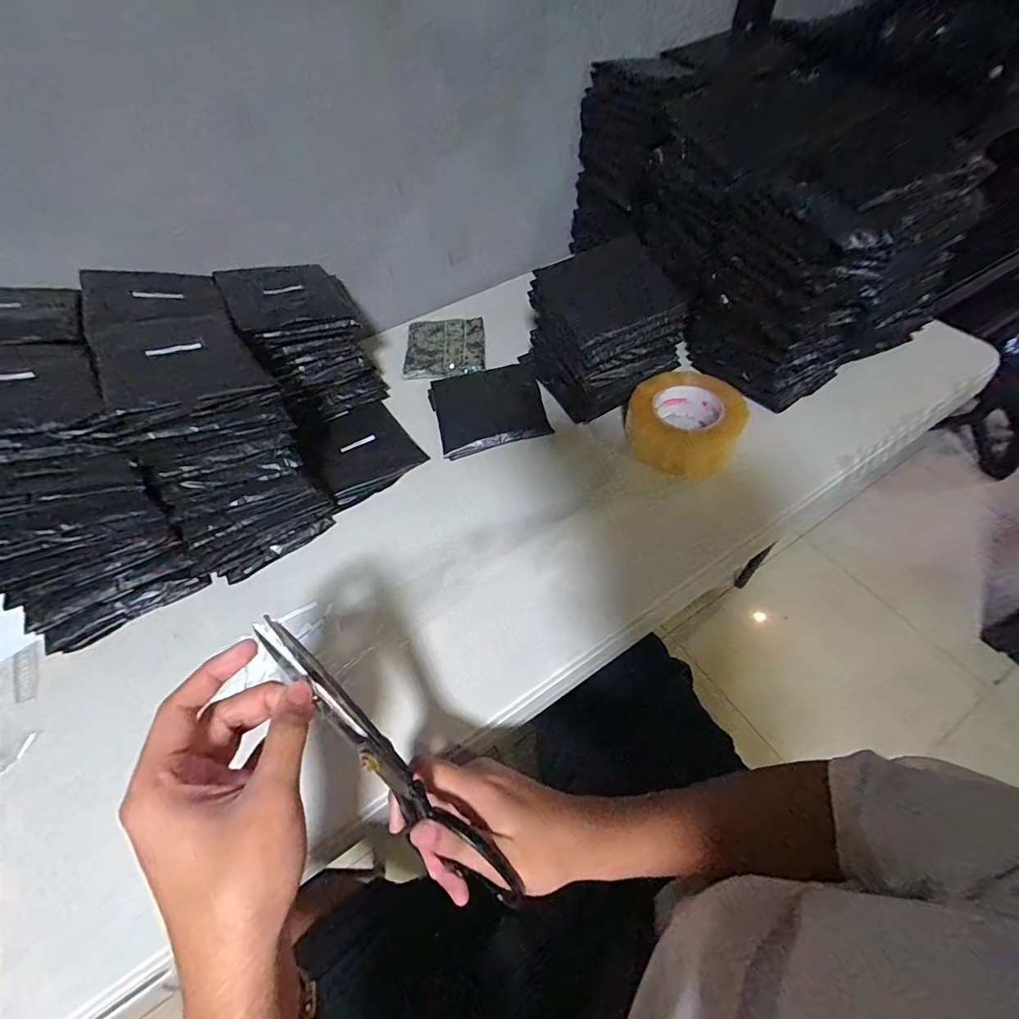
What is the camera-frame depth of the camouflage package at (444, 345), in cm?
71.3
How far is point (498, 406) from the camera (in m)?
0.627
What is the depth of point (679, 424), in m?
0.547
